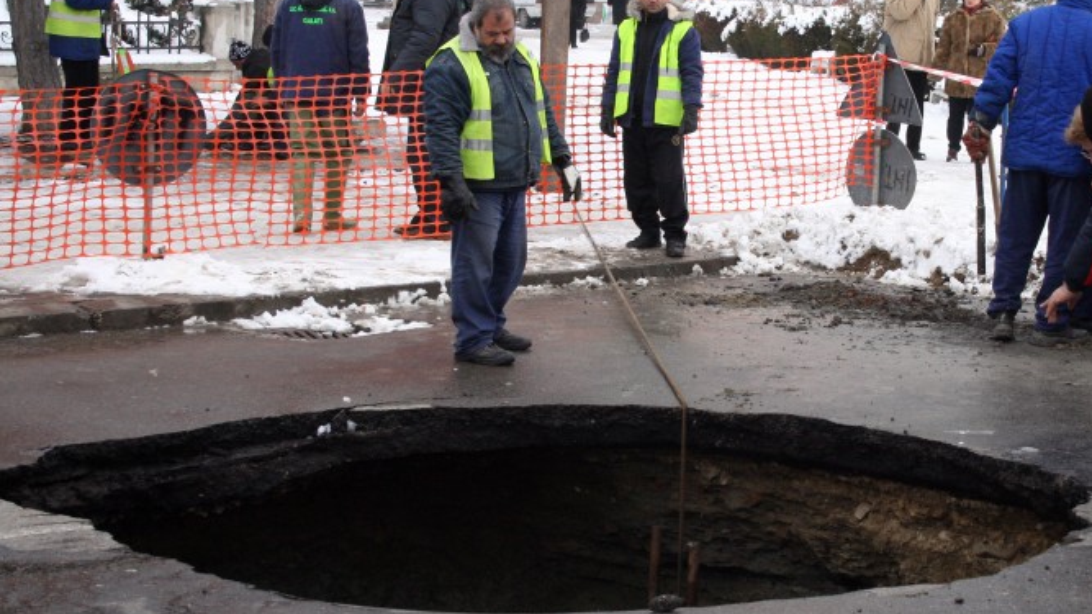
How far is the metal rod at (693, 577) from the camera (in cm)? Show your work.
Edge pixels: (694, 541), (690, 605)
Actual span ~ 27.3 cm
Span in pixels = sqrt((694 - 690)**2 + (605 - 541)**2) = 64 px
Focal length ~ 1620 px
Distance = focal length * actual span / span in pixels = 1620 * 27.3 / 64 = 691.0 cm
